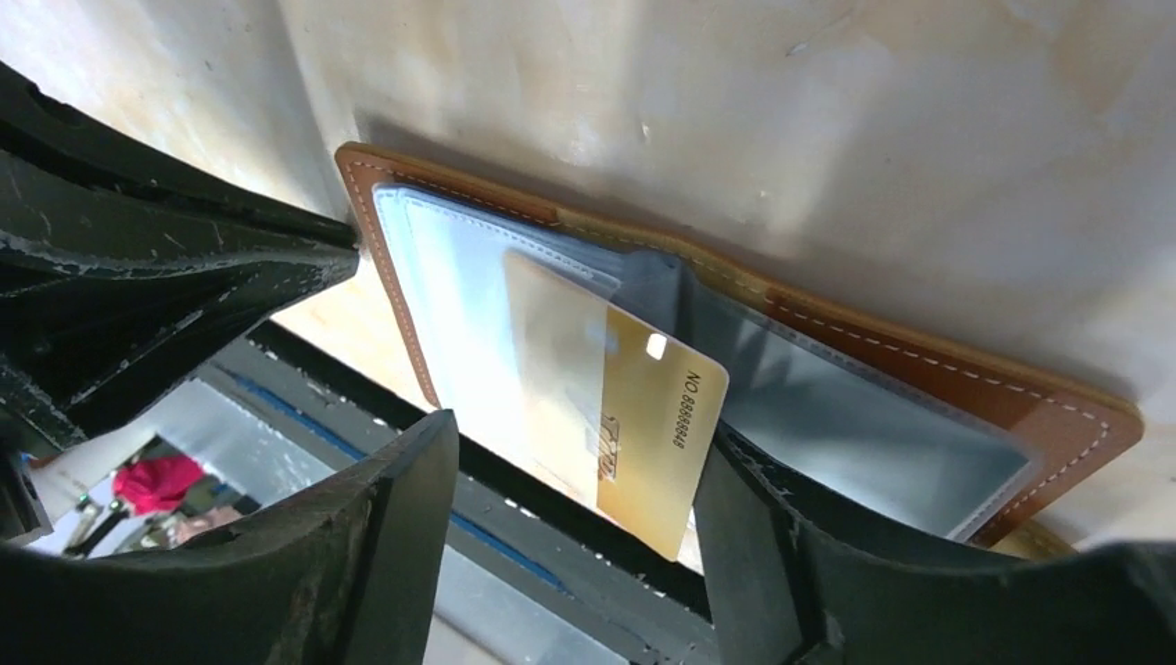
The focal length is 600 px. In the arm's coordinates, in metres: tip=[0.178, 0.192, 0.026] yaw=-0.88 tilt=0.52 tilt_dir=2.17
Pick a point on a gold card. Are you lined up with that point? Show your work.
Gold card: pixel (619, 384)
Going straight down, the gripper lands at: (573, 417)
Offset right in the image ≈ 0.013 m
Offset up in the image ≈ 0.023 m
Image right, in the arm's axes = (cos(yaw), sin(yaw)) = (cos(-0.88), sin(-0.88)) = (0.637, -0.771)
Image up, in the arm's axes = (-sin(yaw), cos(yaw)) = (0.771, 0.637)
Move = offset right × image right + offset up × image up = 0.013 × (0.637, -0.771) + 0.023 × (0.771, 0.637) = (0.026, 0.005) m
New position = tip + move = (0.178, 0.192) + (0.026, 0.005) = (0.204, 0.197) m
Length of the move = √(0.026² + 0.005²) = 0.026 m
Lined up (within 0.02 m)? 0.026 ≥ 0.02, so no
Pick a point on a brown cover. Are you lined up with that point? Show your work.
Brown cover: pixel (1071, 421)
Going straight down, the gripper lands at: (573, 417)
Offset right in the image ≈ 0.086 m
Offset up in the image ≈ 0.046 m
Image right, in the arm's axes = (cos(yaw), sin(yaw)) = (cos(-0.88), sin(-0.88)) = (0.637, -0.771)
Image up, in the arm's axes = (-sin(yaw), cos(yaw)) = (0.771, 0.637)
Move = offset right × image right + offset up × image up = 0.086 × (0.637, -0.771) + 0.046 × (0.771, 0.637) = (0.090, -0.037) m
New position = tip + move = (0.178, 0.192) + (0.090, -0.037) = (0.268, 0.155) m
Length of the move = √(0.090² + (-0.037)²) = 0.097 m
Lined up (within 0.02 m)? 0.097 ≥ 0.02, so no
